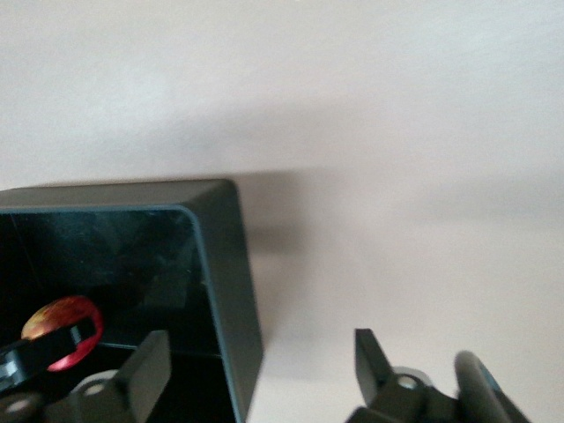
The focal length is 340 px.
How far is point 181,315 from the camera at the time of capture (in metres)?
0.37

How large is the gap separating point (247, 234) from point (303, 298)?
8.7cm

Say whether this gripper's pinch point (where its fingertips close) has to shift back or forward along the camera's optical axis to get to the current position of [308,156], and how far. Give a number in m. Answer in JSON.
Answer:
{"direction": "forward", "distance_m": 0.132}

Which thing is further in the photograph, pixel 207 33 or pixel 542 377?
pixel 542 377

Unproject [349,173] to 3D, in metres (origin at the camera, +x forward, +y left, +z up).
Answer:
(0.293, -0.056, 0.034)

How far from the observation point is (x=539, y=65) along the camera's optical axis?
0.23m

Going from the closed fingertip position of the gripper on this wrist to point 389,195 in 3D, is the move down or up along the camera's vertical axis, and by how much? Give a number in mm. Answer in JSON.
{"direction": "up", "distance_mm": 75}

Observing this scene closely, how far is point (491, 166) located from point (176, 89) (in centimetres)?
27.1

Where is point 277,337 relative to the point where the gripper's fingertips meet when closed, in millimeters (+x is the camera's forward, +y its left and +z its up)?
(210, -3, -77)

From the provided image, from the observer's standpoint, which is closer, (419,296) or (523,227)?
(523,227)

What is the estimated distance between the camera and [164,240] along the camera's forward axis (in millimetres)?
339

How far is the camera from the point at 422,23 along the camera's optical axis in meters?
0.24

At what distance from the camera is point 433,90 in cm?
25.5

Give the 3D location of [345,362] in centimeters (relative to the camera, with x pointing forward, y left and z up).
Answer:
(36.3, -6.6, -16.0)

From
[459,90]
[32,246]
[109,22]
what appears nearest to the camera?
[459,90]

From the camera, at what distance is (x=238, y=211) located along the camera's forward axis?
316mm

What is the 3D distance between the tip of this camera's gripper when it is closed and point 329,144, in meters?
0.18

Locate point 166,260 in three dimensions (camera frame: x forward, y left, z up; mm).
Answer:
(348, 121, -49)

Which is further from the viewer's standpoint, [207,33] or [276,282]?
[276,282]

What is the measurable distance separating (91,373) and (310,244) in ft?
0.90

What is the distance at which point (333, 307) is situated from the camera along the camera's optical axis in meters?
0.34

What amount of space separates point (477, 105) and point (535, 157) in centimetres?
5.9

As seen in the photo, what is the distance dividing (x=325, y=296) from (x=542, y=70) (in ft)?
0.83

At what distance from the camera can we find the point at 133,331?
39.6 cm

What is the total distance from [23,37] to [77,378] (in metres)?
0.34

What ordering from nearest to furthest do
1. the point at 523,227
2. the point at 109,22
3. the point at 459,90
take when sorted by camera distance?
the point at 459,90 < the point at 523,227 < the point at 109,22

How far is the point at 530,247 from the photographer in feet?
0.91
